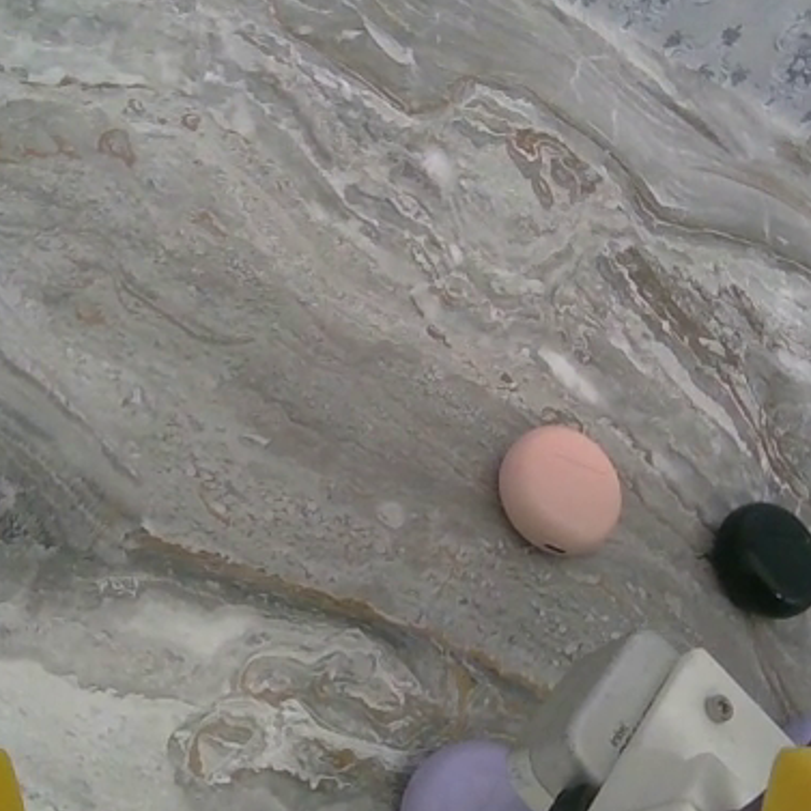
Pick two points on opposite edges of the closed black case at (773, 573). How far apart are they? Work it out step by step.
True size ≈ 4.8 cm
Endpoints: (740, 507), (795, 616)
Size in the image = √((795 - 740)² + (616 - 507)²) = 122 px
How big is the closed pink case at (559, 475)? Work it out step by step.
True size ≈ 4.9 cm
Endpoints: (559, 424), (559, 553)
Size in the image = 553 - 424 = 129 px
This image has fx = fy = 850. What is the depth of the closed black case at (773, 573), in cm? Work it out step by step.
Depth = focal length × true size / size in the image = 850 × 4.8 / 122 = 33.4 cm
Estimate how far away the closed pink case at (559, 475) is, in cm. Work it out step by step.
Depth = focal length × true size / size in the image = 850 × 4.9 / 129 = 32.3 cm
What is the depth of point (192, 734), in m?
0.240
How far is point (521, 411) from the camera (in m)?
0.340
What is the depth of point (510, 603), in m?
0.303
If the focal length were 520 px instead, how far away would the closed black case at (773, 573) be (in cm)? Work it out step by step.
Depth = focal length × true size / size in the image = 520 × 4.8 / 122 = 20.5 cm
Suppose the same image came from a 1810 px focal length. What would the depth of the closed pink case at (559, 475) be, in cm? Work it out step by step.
Depth = focal length × true size / size in the image = 1810 × 4.9 / 129 = 68.8 cm
